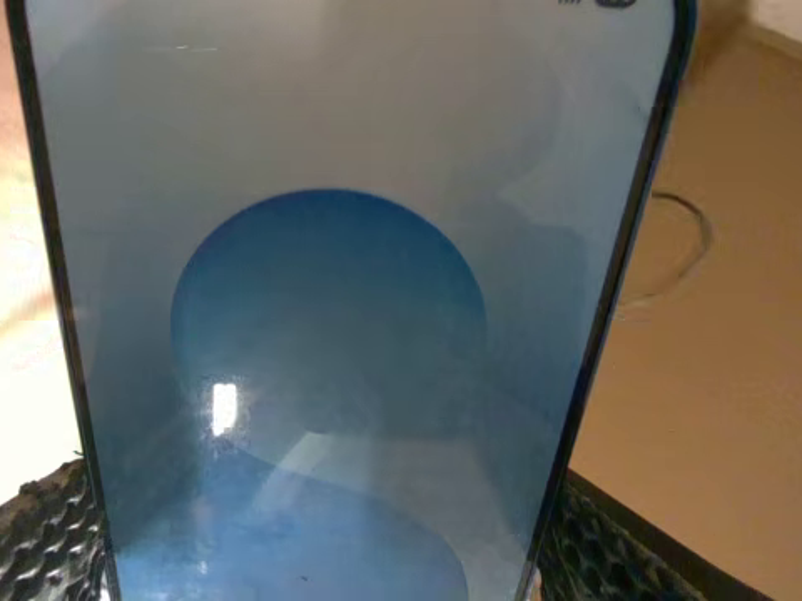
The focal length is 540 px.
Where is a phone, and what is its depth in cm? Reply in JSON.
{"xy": [343, 174], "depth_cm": 6.6}
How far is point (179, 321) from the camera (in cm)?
7.6
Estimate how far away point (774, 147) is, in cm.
72.1
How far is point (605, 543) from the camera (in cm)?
7.8
